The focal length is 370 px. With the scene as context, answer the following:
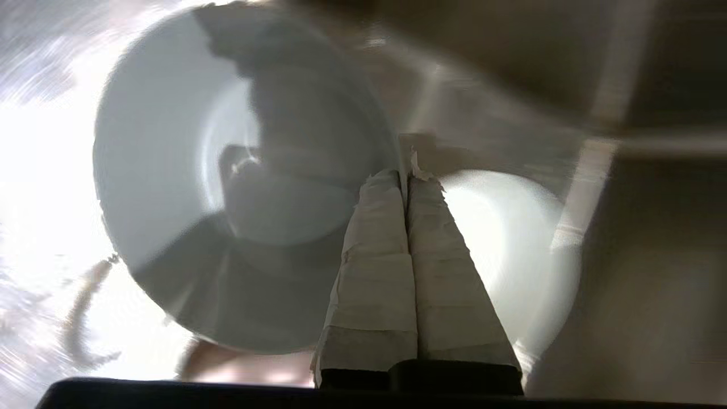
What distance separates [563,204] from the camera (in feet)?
0.900

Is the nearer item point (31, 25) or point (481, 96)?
point (31, 25)

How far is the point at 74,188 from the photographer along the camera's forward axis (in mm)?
190

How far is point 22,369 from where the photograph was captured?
19.0 cm

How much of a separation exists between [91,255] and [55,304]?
0.102 ft

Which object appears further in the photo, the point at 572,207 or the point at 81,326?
the point at 572,207

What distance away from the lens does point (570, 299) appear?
10.34 inches

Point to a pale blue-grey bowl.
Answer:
[170, 170]

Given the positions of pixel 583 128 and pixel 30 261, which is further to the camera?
pixel 583 128

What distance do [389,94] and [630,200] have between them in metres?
0.175

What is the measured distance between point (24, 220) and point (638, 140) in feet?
1.197

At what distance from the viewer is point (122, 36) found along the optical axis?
7.11 inches

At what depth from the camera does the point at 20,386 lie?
191mm

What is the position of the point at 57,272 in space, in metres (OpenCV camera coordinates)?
(-0.161, 0.035, 0.190)

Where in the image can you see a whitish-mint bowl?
[510, 238]

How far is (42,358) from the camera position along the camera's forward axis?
0.630 feet

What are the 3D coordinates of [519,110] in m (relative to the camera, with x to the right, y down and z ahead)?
(0.111, -0.069, 0.262)

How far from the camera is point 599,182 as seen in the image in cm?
25.9

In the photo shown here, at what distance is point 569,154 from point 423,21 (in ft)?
0.494
